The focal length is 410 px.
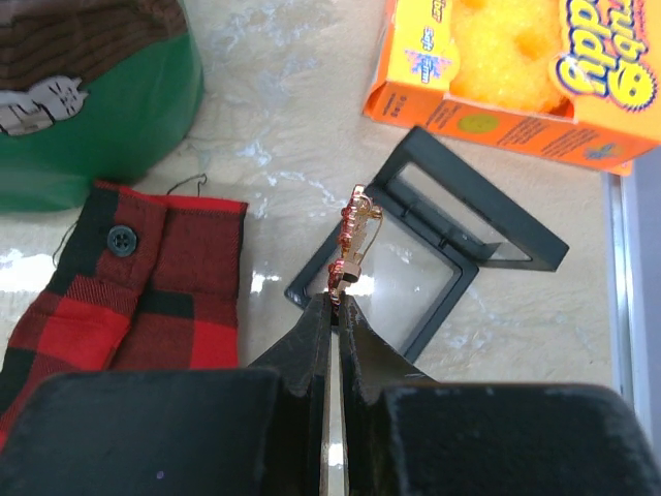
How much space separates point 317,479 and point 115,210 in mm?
139

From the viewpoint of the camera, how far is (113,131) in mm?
143

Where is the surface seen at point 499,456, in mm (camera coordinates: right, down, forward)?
(12, 15, 30)

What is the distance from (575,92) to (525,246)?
97 millimetres

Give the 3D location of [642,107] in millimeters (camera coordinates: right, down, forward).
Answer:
(142, -68, 187)

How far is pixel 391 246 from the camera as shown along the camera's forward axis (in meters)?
0.208

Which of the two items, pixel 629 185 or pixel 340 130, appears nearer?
pixel 340 130

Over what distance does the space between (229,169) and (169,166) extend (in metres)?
0.029

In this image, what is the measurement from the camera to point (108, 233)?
16.3 centimetres

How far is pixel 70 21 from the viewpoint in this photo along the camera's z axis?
93mm

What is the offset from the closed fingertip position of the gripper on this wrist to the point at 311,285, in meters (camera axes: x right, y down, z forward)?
(-0.012, -0.002, 0.052)

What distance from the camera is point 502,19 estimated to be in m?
0.187

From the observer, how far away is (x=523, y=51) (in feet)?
0.612

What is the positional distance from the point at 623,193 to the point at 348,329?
21.3cm

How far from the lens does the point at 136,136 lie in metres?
0.158

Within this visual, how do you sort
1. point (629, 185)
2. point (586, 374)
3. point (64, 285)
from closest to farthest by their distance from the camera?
point (64, 285) → point (586, 374) → point (629, 185)

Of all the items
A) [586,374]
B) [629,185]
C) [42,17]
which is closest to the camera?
[42,17]

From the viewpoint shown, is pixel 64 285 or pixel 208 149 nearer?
pixel 64 285

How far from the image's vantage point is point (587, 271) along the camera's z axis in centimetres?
22.0

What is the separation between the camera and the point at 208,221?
17.0 cm

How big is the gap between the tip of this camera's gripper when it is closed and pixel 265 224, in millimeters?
72

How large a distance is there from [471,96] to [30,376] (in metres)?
0.230

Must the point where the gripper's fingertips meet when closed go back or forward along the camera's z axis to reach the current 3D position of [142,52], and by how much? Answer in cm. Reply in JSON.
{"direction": "back", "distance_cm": 3.2}

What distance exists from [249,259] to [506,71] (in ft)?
0.490

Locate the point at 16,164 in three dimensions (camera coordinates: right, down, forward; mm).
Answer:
(-105, -29, 130)

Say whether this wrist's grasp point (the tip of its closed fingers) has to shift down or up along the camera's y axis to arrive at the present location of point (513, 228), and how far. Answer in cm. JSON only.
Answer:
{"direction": "up", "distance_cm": 2.6}

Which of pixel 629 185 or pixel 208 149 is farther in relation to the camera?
pixel 629 185
